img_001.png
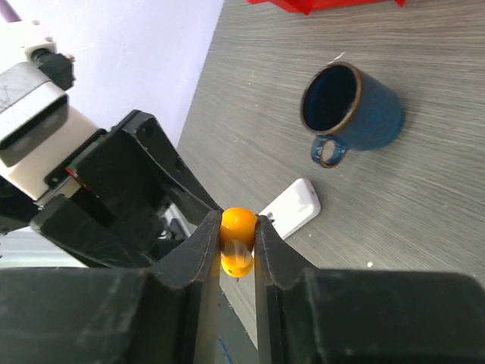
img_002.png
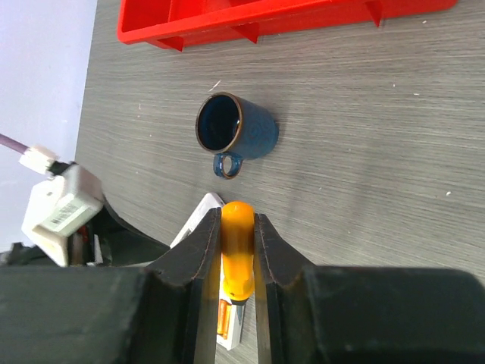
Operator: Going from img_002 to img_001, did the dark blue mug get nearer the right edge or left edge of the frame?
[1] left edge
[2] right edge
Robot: [2]
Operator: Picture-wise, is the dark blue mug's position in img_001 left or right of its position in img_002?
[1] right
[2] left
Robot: [1]
